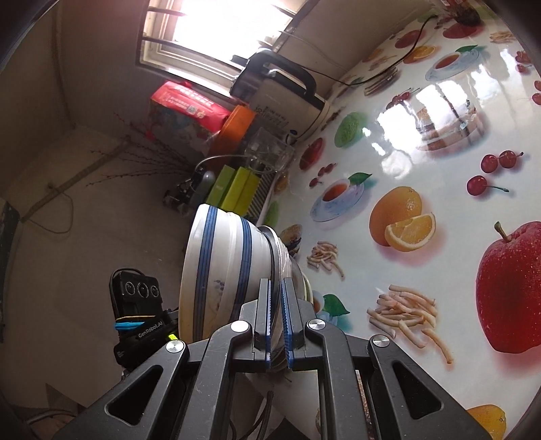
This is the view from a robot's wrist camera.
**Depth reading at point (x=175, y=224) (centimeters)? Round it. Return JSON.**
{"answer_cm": 113}

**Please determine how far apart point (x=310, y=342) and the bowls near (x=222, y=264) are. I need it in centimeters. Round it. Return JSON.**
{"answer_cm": 7}

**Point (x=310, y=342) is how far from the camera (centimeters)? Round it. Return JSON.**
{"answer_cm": 7}

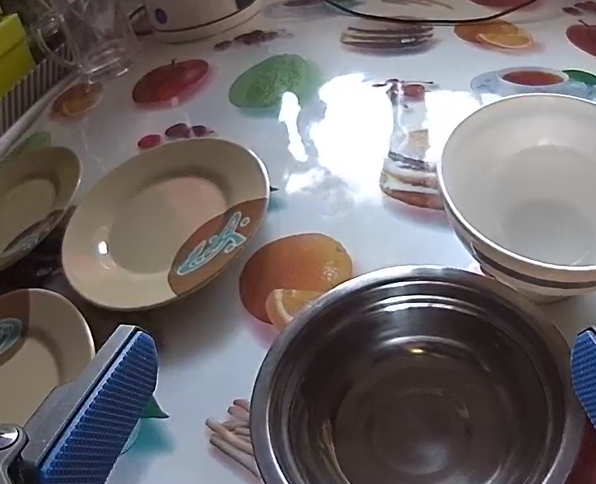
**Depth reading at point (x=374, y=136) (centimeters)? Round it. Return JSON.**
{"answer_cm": 35}

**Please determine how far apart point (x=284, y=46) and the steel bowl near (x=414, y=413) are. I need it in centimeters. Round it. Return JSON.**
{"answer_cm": 39}

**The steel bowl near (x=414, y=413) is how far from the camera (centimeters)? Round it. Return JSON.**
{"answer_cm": 21}

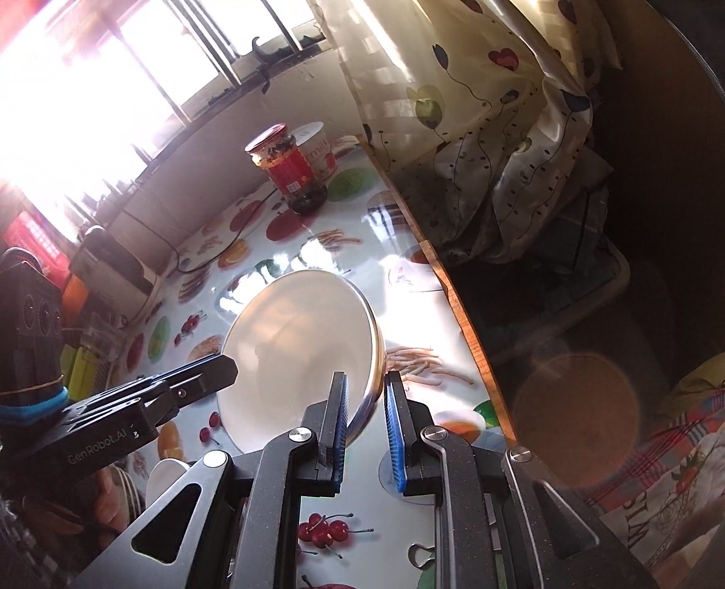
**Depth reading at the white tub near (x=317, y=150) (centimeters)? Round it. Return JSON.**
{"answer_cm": 39}

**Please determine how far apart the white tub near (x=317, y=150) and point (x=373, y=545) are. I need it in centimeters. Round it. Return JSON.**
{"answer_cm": 50}

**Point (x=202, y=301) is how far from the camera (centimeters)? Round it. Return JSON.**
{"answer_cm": 40}

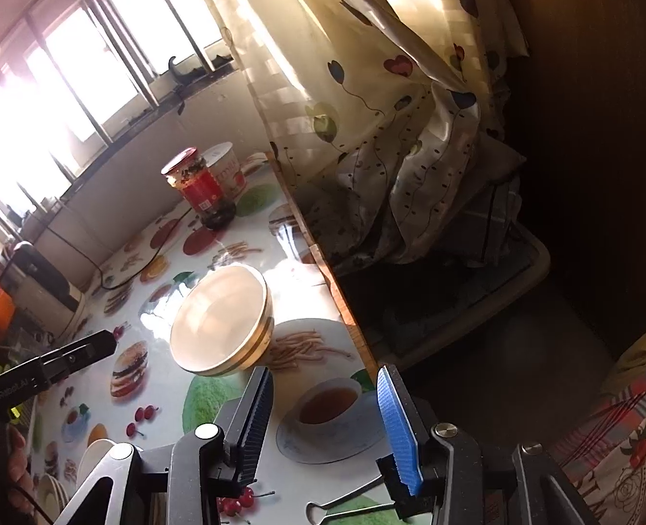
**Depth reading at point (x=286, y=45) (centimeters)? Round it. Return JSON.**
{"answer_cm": 36}

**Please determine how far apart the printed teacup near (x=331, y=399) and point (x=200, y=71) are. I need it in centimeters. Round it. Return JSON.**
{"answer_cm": 69}

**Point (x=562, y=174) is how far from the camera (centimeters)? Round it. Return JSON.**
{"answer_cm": 53}

